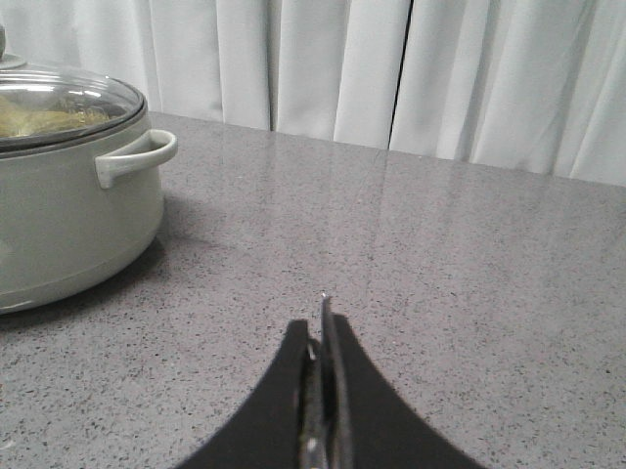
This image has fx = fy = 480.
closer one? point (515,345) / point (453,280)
Point (515,345)

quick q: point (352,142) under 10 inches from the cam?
No

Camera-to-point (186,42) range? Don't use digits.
Thirty-one inches

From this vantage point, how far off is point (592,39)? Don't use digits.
Twenty-five inches

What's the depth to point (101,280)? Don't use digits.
Fifteen inches

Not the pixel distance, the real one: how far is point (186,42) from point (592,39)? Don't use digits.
Twenty-three inches

